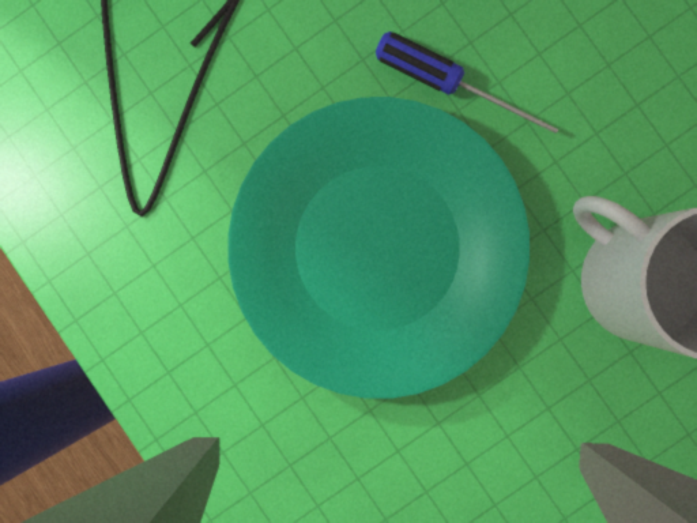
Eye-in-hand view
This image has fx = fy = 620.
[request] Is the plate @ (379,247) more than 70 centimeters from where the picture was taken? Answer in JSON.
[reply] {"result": false}
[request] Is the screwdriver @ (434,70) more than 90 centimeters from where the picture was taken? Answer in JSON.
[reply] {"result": false}
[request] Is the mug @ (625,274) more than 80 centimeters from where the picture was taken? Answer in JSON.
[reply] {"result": false}
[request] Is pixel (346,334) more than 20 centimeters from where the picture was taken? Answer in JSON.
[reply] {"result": true}
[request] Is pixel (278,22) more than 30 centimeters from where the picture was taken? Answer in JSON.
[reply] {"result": true}
